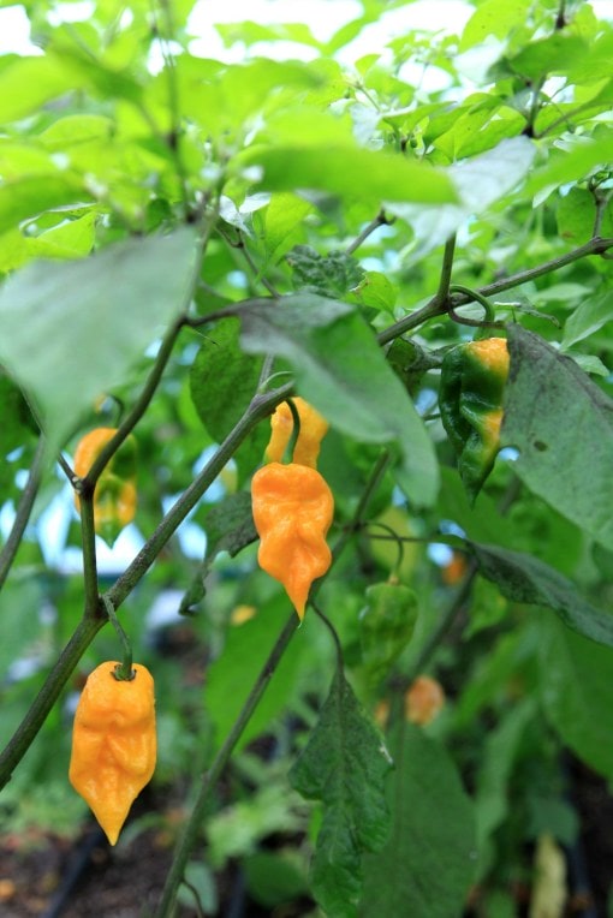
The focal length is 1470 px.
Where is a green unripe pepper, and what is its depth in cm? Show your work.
Position in the image: (474, 405)
Edges: (471, 499), (476, 341)
Apparent size = √((476 − 471)² + (499 − 341)²) = 158 px
Physical size ≈ 5.0 cm
Depth = focal length × physical size / apparent size = 1470 × 5.0 / 158 = 46.5 cm
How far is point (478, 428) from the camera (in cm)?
46.6
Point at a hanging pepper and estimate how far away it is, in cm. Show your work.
Position in the image: (114, 744)
Edges: (109, 840), (119, 665)
Apparent size = √((119 − 109)² + (840 − 665)²) = 175 px
Physical size ≈ 5.6 cm
Depth = focal length × physical size / apparent size = 1470 × 5.6 / 175 = 47.0 cm
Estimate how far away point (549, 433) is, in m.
0.44
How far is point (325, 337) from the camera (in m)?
0.40
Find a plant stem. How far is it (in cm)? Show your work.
Position in the image: (249, 710)
Edges: (155, 916), (386, 451)
Apparent size = √((386 − 155)² + (916 − 451)²) = 519 px
Physical size ≈ 19.6 cm
Depth = focal length × physical size / apparent size = 1470 × 19.6 / 519 = 55.5 cm
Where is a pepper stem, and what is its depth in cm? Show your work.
Position in the image: (126, 645)
Edges: (106, 596), (129, 681)
Apparent size = √((129 − 106)² + (681 − 596)²) = 88 px
Physical size ≈ 2.8 cm
Depth = focal length × physical size / apparent size = 1470 × 2.8 / 88 = 46.8 cm
